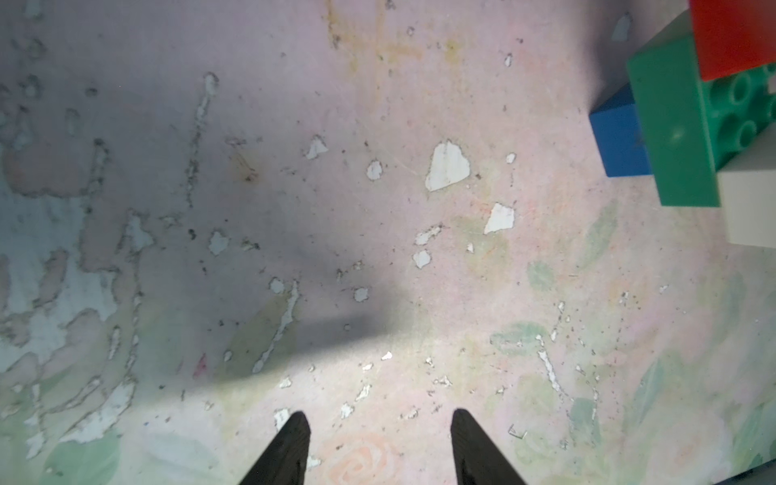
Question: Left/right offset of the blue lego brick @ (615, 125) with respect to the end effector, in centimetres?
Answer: That's 10.1 centimetres to the right.

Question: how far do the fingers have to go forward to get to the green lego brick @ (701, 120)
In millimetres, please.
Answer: Something like 39 millimetres.

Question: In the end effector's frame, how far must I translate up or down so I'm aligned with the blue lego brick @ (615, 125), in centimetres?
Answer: The gripper's vertical error to the blue lego brick @ (615, 125), expressed in its own frame, is 8.3 centimetres up.

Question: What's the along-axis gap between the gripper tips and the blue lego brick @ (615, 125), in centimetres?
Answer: 6.6 centimetres forward.

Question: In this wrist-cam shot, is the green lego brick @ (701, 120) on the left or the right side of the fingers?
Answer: That's right.

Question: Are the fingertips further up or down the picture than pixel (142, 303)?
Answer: In the picture, the fingertips appear further down.

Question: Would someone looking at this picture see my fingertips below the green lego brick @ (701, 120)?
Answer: Yes.

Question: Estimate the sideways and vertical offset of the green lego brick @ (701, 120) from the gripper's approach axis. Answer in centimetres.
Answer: It's 10.8 centimetres to the right and 8.6 centimetres up.

